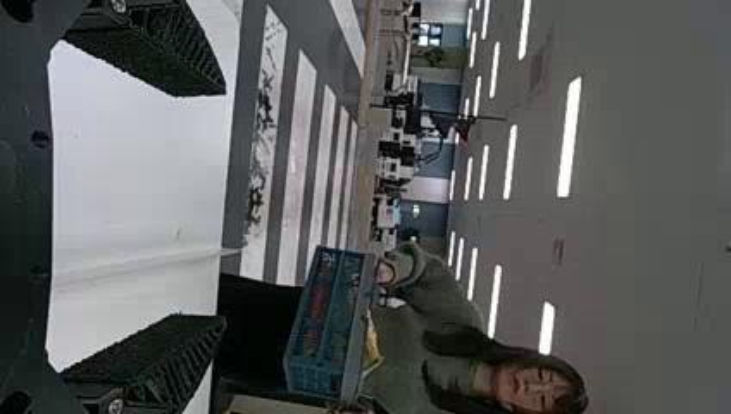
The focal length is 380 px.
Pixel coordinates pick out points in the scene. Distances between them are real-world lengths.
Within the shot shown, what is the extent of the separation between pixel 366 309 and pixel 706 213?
225.5 centimetres

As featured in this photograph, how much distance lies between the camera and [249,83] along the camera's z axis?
92.88 inches

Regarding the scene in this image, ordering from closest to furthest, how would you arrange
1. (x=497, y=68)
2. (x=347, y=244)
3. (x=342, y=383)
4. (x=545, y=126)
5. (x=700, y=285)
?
(x=342, y=383) → (x=700, y=285) → (x=545, y=126) → (x=347, y=244) → (x=497, y=68)

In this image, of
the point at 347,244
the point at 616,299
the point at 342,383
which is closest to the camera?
the point at 342,383

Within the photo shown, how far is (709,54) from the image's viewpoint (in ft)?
7.112

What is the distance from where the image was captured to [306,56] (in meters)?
3.400

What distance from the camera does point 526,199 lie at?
211.75 inches

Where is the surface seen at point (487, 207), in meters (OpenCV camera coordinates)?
(2.593, 0.055, 7.993)

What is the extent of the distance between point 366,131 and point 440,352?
6322mm

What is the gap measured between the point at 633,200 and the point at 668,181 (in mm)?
383

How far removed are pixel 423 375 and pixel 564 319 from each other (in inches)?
128.26

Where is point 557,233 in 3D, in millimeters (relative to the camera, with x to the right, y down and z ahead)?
(2117, 314, 4105)

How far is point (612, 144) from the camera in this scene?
3.144m

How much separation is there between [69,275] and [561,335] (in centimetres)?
418.4

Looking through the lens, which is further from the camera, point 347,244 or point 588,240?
point 347,244

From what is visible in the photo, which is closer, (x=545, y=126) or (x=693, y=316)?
(x=693, y=316)

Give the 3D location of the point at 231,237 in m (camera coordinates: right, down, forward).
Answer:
(-0.843, 0.201, 2.355)

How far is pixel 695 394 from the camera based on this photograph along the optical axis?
198.5 cm

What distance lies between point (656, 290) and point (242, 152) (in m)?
2.794

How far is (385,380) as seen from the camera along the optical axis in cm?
103.0

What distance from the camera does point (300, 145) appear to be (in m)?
3.532

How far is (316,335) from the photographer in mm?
781
